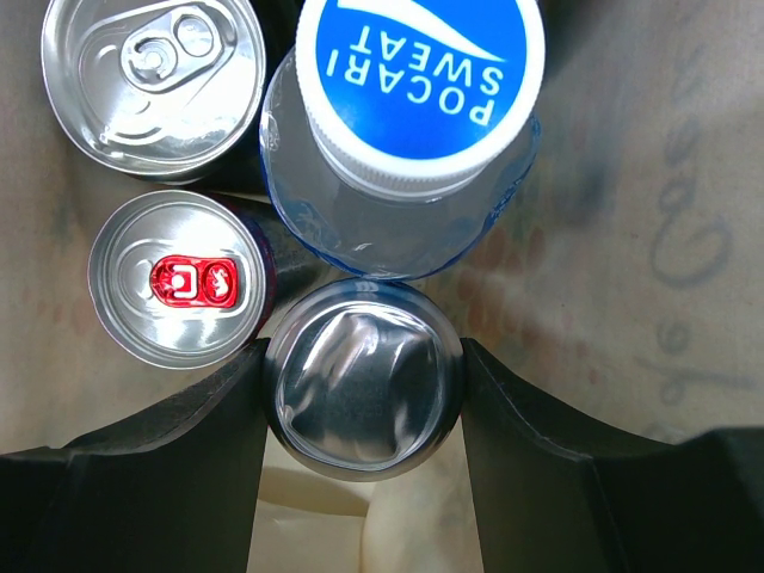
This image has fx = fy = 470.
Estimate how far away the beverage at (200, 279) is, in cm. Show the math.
Real size ≈ 5.0 cm
Endpoints: (134, 200), (250, 338)
Size in the image = √((250 - 134)² + (338 - 200)²) = 180 px
Depth = focal length × real size / size in the image = 470 × 5.0 / 180 = 13.1 cm
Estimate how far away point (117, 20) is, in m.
0.111
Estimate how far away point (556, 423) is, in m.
0.082
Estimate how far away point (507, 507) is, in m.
0.084
